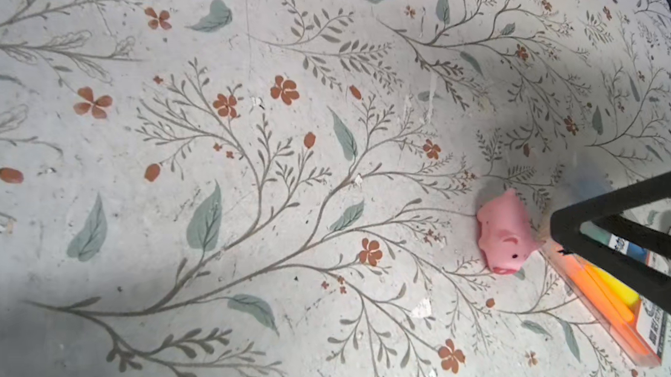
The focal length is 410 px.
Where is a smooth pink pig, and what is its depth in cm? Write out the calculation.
Position in the image: (508, 242)
Opposite edges: (479, 245), (529, 223)
Span in the image = √((529 − 479)² + (245 − 223)²) = 55 px
Actual span ≈ 3.3 cm
Depth = focal length × actual span ÷ span in the image = 410 × 3.3 ÷ 55 = 24.6 cm
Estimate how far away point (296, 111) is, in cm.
22.5
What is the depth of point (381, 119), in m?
0.256
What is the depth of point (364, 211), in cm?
23.0
